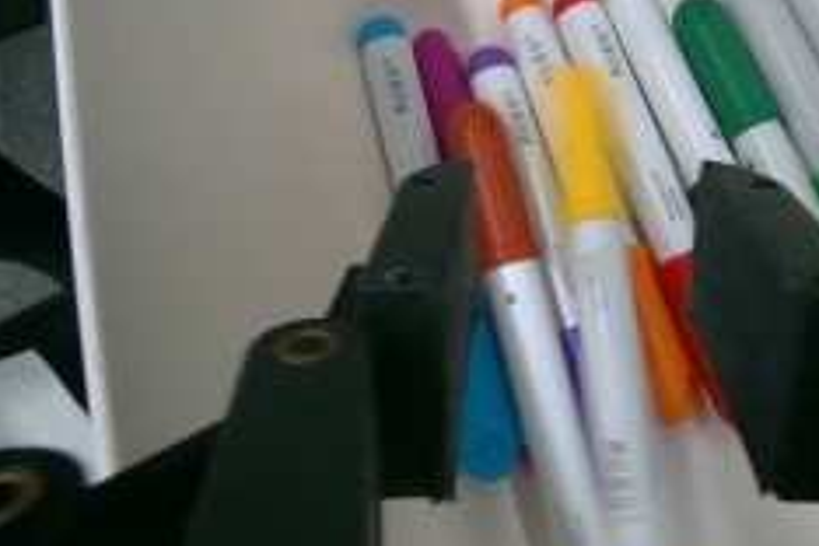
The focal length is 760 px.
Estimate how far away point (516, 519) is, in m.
0.195
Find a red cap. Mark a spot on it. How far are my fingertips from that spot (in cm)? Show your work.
Where the fingertips would meet: at (570, 209), depth ≈ 11.2 cm
Red cap: at (477, 131), depth ≈ 21.4 cm
Ahead = object depth − fingertip depth = 21.4 − 11.2 = 10.2 cm
Right of the fingertips ≈ -1.8 cm
Down from the fingertips ≈ -1.6 cm
Total distance = √(ahead² + right² + down²) = √(10.2² + (-1.8)² + (-1.6)²) = 10.5 cm
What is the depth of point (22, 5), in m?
1.140
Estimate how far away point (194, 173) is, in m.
0.115
